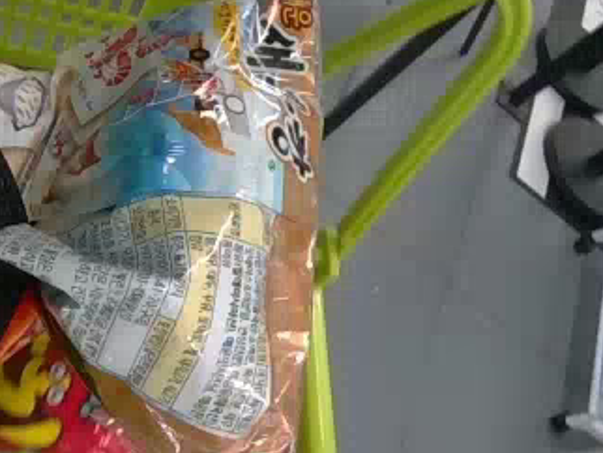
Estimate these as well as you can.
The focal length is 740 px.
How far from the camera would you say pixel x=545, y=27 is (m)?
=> 2.21 m
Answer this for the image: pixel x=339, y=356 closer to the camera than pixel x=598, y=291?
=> yes
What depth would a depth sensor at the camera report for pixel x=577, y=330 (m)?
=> 1.80 m
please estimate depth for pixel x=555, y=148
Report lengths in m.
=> 1.96 m
